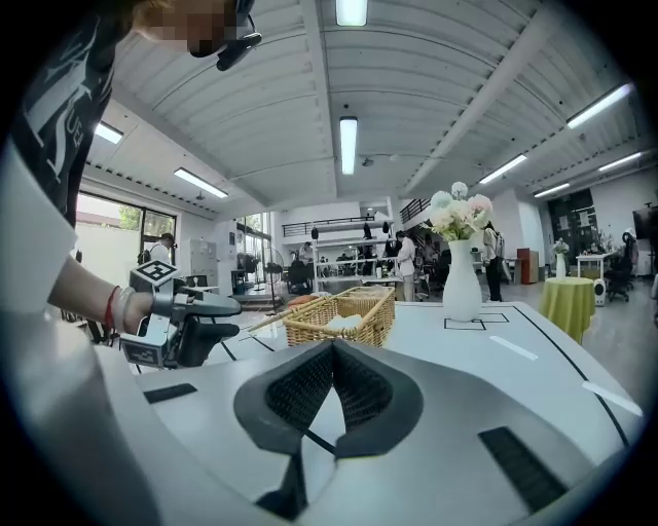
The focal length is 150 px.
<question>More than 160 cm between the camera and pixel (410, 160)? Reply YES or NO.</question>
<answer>YES</answer>
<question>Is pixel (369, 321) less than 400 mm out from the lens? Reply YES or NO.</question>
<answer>YES</answer>
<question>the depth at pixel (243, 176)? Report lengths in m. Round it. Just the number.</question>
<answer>2.50</answer>
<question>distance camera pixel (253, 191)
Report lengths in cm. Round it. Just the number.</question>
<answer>327</answer>
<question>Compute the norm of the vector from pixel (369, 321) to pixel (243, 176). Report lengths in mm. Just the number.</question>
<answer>3383</answer>
